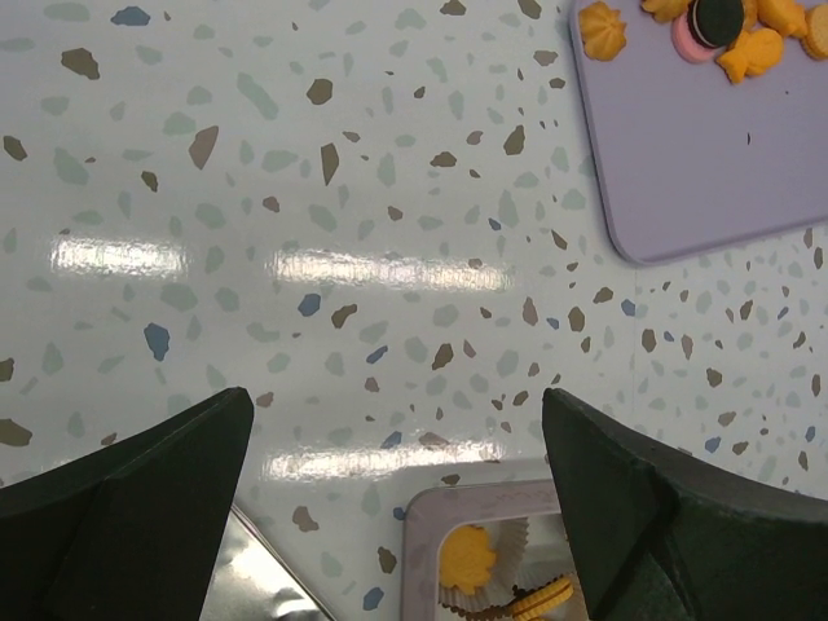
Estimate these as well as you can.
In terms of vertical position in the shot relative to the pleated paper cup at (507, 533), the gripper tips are further up.
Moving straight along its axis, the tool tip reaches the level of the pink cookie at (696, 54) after 35 cm.
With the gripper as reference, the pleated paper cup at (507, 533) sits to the right.
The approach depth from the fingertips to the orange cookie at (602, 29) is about 33 cm.
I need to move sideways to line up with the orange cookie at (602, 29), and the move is 14 cm to the right.
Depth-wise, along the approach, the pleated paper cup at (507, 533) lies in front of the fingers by 3 cm.
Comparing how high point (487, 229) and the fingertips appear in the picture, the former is higher.
